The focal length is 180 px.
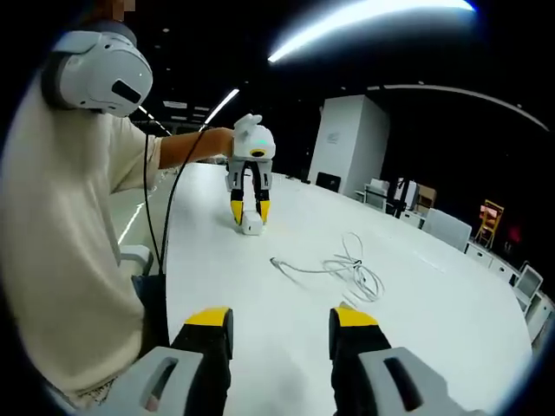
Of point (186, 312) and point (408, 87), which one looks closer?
point (186, 312)

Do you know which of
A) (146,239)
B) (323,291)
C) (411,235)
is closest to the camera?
(323,291)

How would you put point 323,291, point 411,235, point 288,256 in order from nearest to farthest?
point 323,291 → point 288,256 → point 411,235

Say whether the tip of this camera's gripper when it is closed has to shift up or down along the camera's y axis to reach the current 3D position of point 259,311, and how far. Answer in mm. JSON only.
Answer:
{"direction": "down", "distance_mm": 38}

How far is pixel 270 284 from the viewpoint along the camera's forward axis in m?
0.22

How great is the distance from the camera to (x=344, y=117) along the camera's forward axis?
8.574 ft

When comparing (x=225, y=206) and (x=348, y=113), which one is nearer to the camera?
(x=225, y=206)

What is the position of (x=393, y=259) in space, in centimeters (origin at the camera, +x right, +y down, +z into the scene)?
(26.9, 9.6, 36.8)

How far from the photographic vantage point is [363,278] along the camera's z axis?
27.1 centimetres

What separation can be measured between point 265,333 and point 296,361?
40mm

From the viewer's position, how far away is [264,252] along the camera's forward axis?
291mm

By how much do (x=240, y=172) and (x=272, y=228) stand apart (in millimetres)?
140

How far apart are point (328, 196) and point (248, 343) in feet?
3.66

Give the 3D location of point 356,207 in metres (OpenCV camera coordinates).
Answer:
(0.442, -0.067, 0.984)

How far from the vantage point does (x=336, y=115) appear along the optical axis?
272.5 centimetres

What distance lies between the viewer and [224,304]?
0.17 meters

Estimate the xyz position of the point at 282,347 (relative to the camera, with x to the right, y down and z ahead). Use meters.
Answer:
(0.002, 0.112, 0.131)

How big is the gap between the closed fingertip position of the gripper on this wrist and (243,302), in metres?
0.08

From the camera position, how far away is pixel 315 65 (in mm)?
2129

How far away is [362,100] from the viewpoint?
7.501ft

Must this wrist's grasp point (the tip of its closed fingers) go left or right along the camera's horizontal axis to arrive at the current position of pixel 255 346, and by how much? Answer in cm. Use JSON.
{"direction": "left", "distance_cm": 3.2}

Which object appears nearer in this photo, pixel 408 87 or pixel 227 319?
pixel 227 319

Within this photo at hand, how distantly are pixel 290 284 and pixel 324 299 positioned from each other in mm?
48

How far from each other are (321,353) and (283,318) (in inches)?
2.13

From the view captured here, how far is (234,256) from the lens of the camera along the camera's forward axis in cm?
26.0

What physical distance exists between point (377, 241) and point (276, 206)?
334mm

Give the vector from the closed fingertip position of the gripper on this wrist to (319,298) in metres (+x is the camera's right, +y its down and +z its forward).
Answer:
(0.038, 0.043, 0.080)
